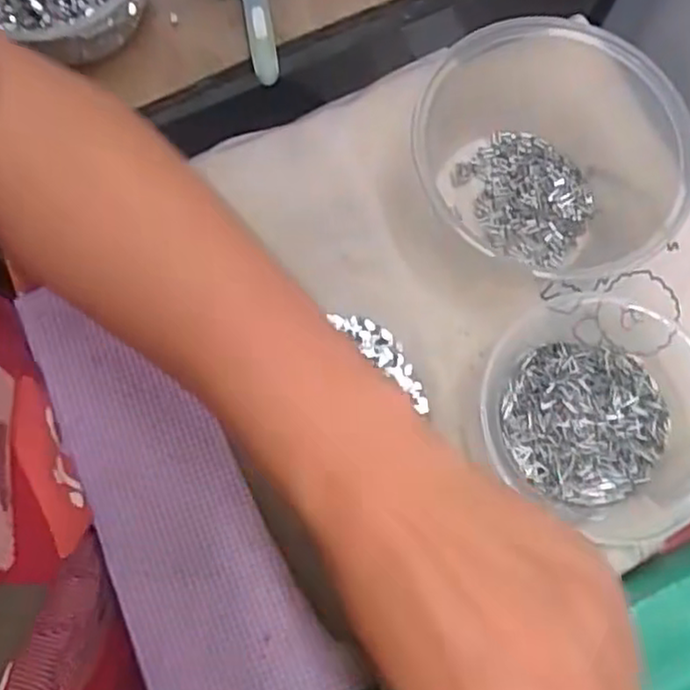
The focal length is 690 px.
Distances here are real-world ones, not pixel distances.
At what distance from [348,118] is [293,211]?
2.85 inches

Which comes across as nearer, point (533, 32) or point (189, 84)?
point (533, 32)

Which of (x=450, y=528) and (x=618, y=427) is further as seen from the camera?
(x=618, y=427)

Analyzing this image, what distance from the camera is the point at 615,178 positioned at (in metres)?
0.418

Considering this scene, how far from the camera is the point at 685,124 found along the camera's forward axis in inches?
13.56

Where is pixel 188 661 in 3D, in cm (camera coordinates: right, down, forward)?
(-8.1, 16.3, 36.4)

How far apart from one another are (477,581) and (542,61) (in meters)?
0.297

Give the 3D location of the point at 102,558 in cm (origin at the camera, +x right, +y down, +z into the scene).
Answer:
(-12.8, 11.3, 37.1)

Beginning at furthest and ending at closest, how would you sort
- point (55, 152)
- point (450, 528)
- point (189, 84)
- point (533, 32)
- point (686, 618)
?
point (189, 84) > point (533, 32) > point (686, 618) > point (55, 152) > point (450, 528)

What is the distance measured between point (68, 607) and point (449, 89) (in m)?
0.340

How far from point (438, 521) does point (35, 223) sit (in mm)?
166

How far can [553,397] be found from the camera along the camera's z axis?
0.376m

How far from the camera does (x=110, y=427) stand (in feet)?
1.270

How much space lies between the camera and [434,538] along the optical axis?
199 millimetres

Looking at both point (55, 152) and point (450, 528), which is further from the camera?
point (55, 152)

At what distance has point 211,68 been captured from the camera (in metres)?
0.392

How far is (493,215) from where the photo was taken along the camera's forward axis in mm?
415

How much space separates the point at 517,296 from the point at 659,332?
8.7cm

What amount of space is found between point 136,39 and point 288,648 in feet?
1.149

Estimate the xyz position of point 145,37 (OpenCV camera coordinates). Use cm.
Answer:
(-11.7, -18.1, 40.0)

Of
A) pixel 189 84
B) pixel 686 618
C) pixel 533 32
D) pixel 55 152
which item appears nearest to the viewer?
pixel 55 152

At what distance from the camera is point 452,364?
397mm

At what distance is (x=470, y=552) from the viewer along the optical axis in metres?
0.196
